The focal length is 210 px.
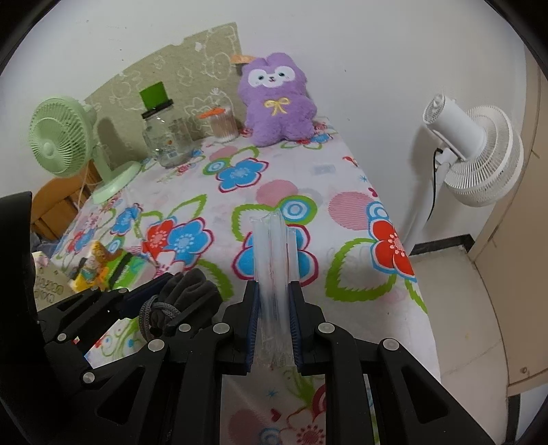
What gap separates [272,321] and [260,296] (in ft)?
0.057

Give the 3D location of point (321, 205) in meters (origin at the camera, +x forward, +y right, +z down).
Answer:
(0.234, 0.055, -0.033)

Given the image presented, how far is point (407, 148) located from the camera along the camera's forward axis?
49.9cm

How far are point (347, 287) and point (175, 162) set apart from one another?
1.310 feet

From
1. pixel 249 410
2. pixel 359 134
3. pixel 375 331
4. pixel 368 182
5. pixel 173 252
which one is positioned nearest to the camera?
pixel 249 410

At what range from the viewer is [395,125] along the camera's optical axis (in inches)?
17.81

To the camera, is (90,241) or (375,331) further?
(90,241)

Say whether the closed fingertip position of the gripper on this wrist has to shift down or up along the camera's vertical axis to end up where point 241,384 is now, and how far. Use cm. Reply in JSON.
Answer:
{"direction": "down", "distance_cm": 7.3}

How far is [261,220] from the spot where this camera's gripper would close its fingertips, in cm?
5.5

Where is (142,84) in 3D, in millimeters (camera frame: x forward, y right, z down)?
(359, -330, -384)

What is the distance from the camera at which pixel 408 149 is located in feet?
1.646

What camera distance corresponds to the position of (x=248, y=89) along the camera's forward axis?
1.100 feet

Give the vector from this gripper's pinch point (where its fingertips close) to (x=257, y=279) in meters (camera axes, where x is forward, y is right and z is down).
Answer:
(0.004, -0.011, -0.008)

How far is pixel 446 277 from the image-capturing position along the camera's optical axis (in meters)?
0.799

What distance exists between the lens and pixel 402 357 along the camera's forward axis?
5.5cm

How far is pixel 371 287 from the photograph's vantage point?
158 mm

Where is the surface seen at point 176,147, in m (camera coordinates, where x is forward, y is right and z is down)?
(0.372, -0.193, -0.177)

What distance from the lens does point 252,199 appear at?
0.866 feet

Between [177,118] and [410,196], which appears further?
[410,196]

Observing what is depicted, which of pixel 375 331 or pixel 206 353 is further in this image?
pixel 375 331

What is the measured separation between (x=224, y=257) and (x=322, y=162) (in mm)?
200

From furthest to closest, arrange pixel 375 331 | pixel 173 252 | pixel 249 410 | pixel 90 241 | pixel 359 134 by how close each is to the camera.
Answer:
pixel 359 134 > pixel 90 241 > pixel 173 252 > pixel 375 331 > pixel 249 410

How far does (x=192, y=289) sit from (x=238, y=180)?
0.667ft

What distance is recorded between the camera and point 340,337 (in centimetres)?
7.1

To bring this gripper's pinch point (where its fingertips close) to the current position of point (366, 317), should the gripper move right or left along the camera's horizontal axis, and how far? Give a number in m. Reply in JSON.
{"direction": "right", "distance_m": 0.071}

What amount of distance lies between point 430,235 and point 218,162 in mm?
992

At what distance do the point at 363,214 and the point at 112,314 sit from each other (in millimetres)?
244
